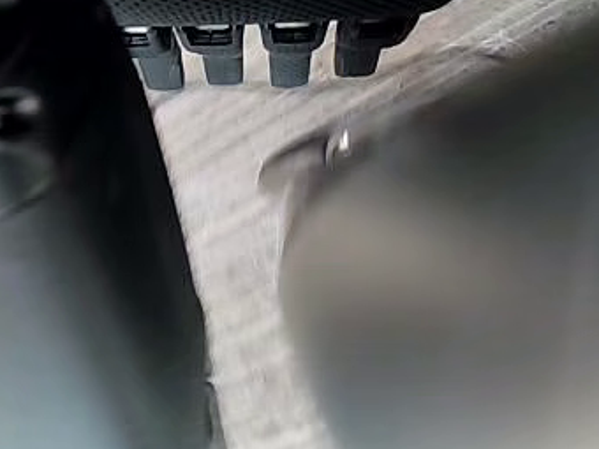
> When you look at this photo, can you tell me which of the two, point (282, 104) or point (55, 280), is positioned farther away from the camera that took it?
point (282, 104)
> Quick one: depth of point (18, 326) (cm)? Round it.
5
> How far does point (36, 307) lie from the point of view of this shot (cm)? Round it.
5
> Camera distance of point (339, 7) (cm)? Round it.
8
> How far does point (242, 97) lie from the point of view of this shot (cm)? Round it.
64
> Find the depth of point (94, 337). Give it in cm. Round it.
5
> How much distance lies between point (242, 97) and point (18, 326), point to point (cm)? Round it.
61
